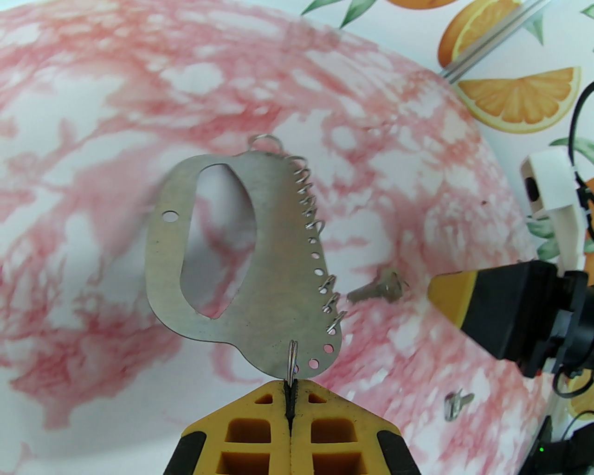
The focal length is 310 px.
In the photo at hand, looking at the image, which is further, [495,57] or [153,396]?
[495,57]

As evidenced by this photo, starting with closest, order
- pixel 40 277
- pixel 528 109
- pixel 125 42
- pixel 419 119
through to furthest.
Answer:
pixel 40 277 → pixel 125 42 → pixel 419 119 → pixel 528 109

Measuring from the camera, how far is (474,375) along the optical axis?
239 millimetres

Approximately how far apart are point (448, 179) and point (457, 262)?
0.12 m

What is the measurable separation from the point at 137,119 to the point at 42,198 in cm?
8.0

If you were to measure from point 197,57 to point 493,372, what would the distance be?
0.42m

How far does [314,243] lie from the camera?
0.19 metres

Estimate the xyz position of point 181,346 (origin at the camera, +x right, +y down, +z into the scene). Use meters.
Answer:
(-0.052, 0.052, 0.138)

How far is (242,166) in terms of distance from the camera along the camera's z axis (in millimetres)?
196

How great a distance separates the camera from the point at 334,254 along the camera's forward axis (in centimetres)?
20.7

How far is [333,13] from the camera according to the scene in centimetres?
38.5

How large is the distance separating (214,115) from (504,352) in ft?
0.81

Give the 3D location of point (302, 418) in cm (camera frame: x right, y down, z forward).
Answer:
(0.3, 4.4, 6.8)

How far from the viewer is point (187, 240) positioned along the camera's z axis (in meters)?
0.16

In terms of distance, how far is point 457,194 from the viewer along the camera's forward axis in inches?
13.56

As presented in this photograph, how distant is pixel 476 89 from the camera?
22.30 inches

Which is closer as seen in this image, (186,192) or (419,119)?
(186,192)
